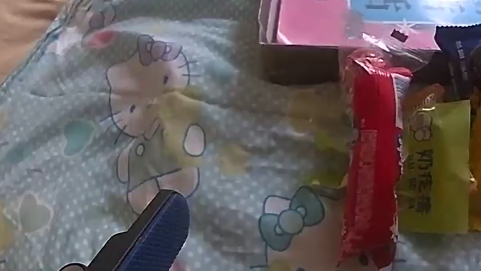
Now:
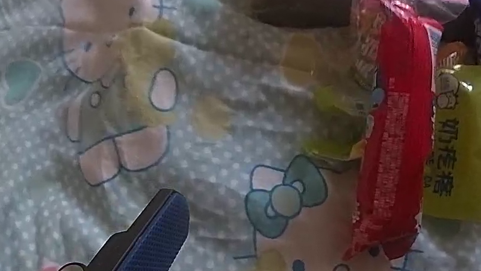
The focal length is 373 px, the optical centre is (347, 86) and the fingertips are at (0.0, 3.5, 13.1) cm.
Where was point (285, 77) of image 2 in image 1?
[290, 126]
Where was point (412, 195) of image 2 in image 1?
[385, 210]
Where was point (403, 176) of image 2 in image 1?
[376, 195]
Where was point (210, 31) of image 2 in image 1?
[229, 93]
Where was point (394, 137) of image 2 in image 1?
[367, 164]
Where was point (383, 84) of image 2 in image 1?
[357, 125]
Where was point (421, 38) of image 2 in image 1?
[386, 85]
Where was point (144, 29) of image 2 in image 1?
[177, 94]
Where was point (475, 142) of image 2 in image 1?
[446, 167]
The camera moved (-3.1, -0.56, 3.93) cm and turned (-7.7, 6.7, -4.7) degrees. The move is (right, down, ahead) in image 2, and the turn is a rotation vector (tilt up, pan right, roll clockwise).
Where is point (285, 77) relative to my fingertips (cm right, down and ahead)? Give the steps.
In image 1: (290, 126)
Lens distortion: small
With the camera's turn undone = (290, 126) rotated by (7.7, -6.7, 4.7) degrees = (244, 69)
Disparity in x = 244 - 285 = -41 px
Pixels from centre = 244 - 347 = -103 px
Depth = (focal length * move right - pixels from centre * move ahead) / disparity = (373 * (-3.1) - (-103) * 3.93) / (-41) = (-1156.3 - (-404.79)) / (-41) = -751.51 / (-41) = 18.3 cm
Right of the camera = (x - centre x) * depth / focal length = (285 - 347) * 18.3 / 373 = -3.0 cm
Down from the camera = (y - centre y) * depth / focal length = (77 - 86) * 18.3 / 373 = -0.4 cm
Offset = (right, down, depth) - fingertips = (-3.0, -0.4, 18.3) - (0.0, 3.5, 13.1) = (-3.0, -3.9, 5.2) cm
Is that point where the fingertips would close? no
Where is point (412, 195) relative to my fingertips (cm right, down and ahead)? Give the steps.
In image 1: (385, 210)
Lens distortion: small
With the camera's turn undone = (385, 210) rotated by (7.7, -6.7, 4.7) degrees = (333, 157)
Disparity in x = 333 - 412 = -79 px
Pixels from centre = 333 - 347 = -14 px
Depth = (focal length * move right - pixels from centre * move ahead) / disparity = (373 * (-3.1) - (-14) * 3.93) / (-79) = (-1156.3 - (-55.02)) / (-79) = -1101.28 / (-79) = 13.9 cm
Right of the camera: about 2.5 cm
Down from the camera: about 4.2 cm
Offset = (right, down, depth) - fingertips = (2.5, 4.2, 13.9) - (0.0, 3.5, 13.1) = (2.5, 0.7, 0.8) cm
Is that point where the fingertips would close? maybe
